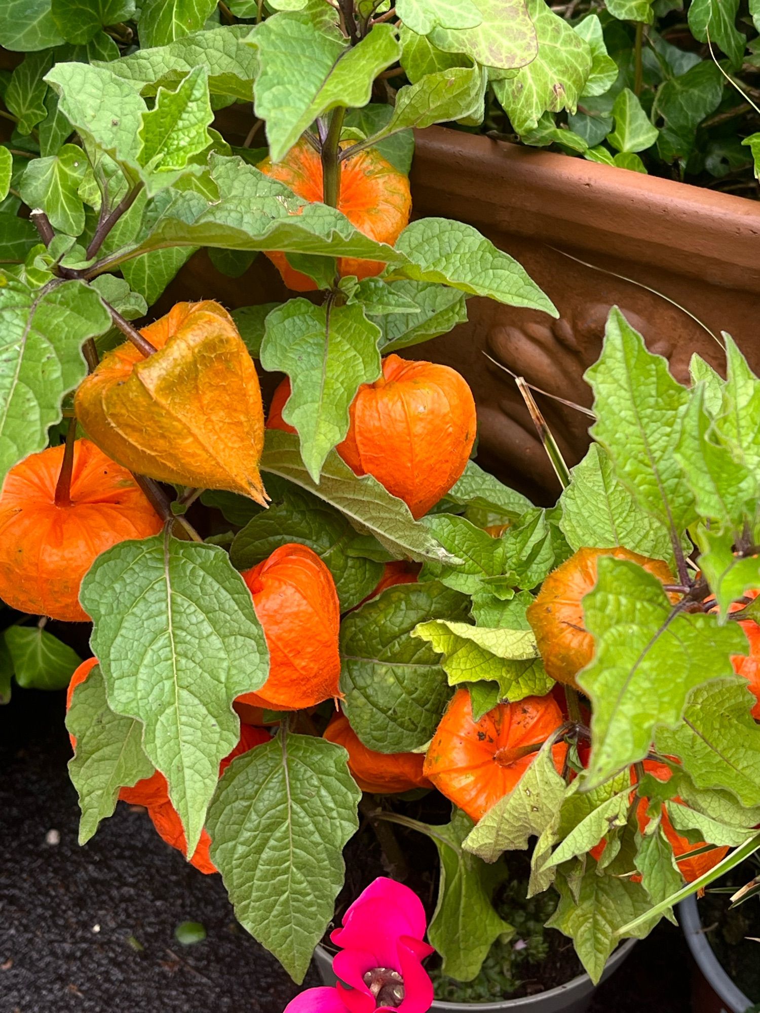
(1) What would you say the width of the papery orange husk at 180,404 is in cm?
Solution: 5.3cm or so.
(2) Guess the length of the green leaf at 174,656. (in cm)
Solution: About 8.2cm.
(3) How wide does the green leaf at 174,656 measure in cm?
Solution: 4.2cm or so.
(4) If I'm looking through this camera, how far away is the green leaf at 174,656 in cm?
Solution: Around 39.9cm.
